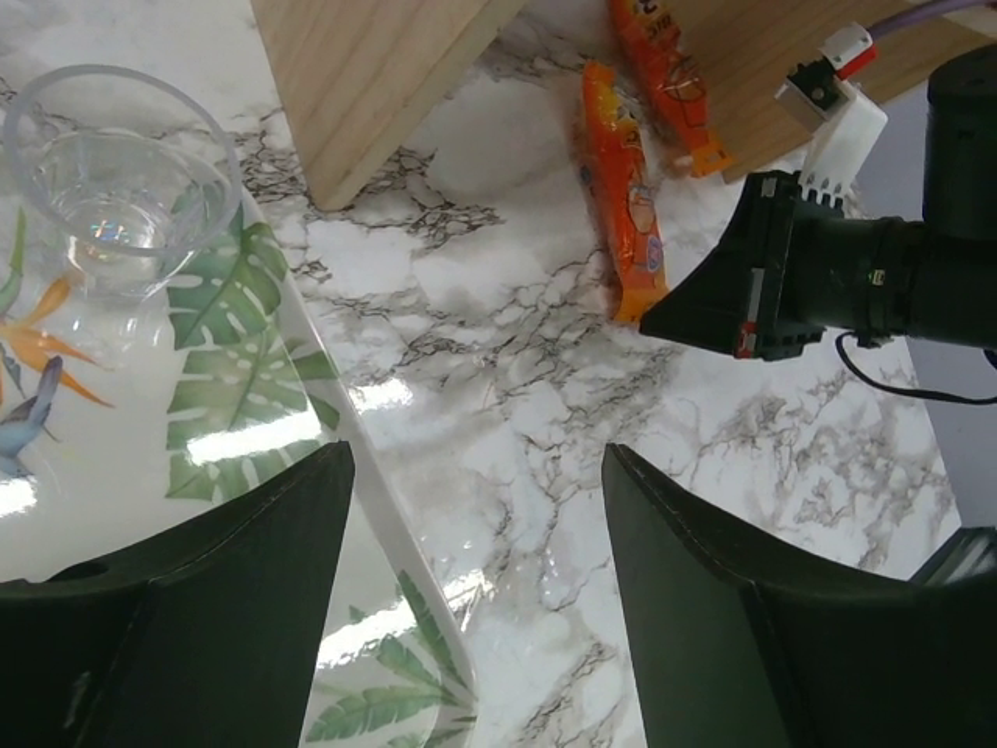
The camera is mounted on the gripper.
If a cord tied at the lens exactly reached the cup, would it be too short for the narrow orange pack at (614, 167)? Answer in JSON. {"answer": "yes"}
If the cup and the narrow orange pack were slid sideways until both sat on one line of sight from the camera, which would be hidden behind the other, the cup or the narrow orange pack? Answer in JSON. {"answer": "the narrow orange pack"}
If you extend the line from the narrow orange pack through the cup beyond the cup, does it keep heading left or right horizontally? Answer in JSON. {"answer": "left"}
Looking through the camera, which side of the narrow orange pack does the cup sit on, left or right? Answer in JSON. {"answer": "left"}
